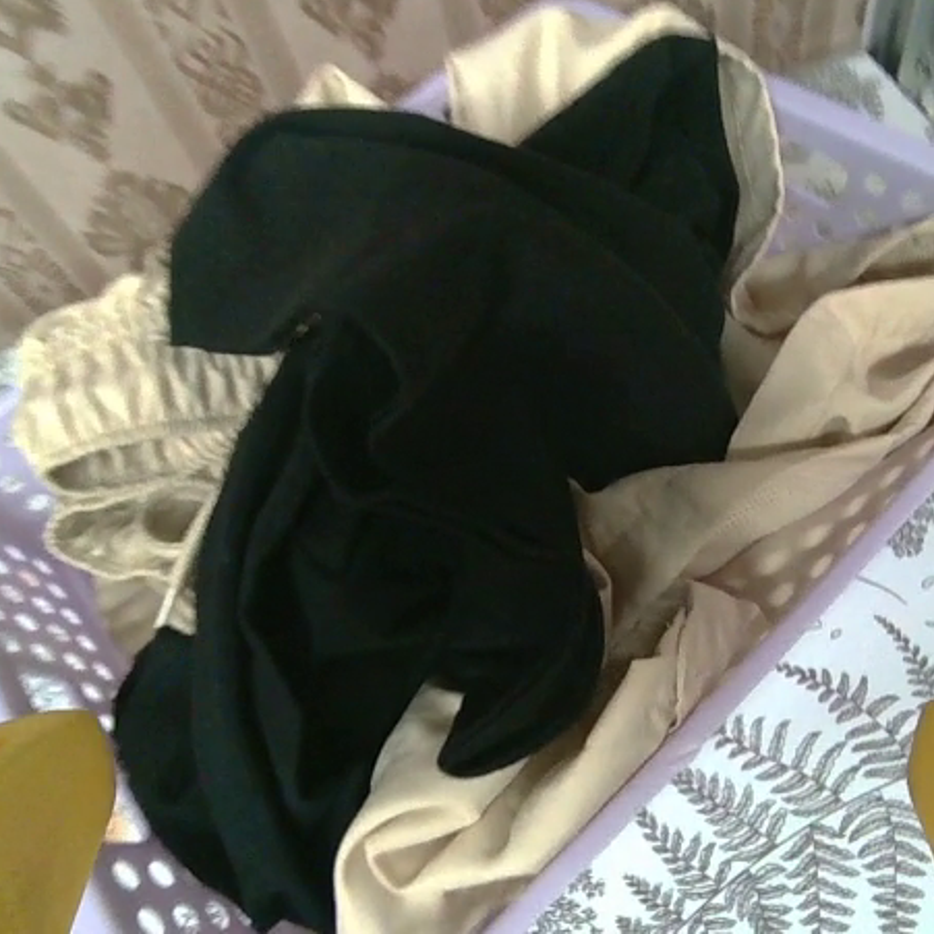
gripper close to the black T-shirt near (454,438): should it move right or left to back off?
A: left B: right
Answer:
B
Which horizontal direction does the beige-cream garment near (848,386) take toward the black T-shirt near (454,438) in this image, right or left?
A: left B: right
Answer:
A
